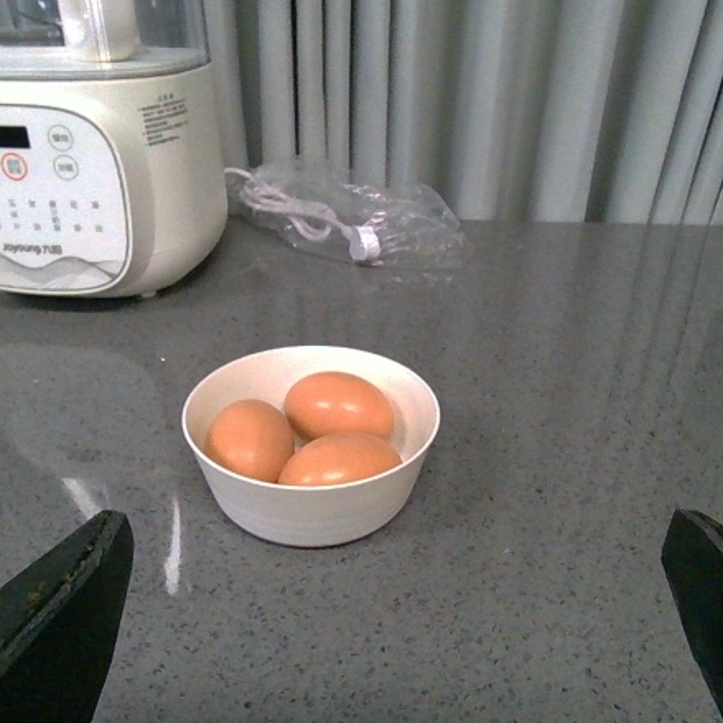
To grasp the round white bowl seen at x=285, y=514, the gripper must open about 10.8 cm.
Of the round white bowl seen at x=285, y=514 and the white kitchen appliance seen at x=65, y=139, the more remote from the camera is the white kitchen appliance.
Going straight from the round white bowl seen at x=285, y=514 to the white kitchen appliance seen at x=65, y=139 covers 30.5 cm.
